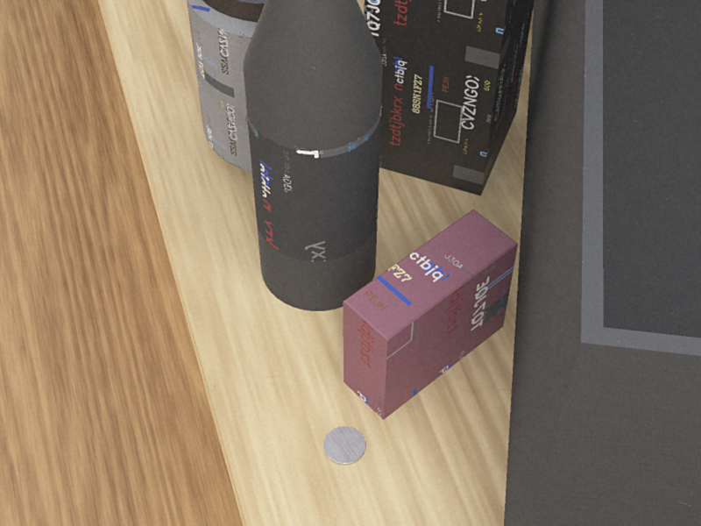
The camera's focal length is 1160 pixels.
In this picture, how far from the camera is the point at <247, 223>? 24.6 in
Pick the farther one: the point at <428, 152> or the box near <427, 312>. The point at <428, 152>
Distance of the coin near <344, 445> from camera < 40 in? Yes
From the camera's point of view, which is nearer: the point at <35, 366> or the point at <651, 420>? The point at <651, 420>
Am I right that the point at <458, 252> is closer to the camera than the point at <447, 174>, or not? Yes
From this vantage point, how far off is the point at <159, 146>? 26.0 in
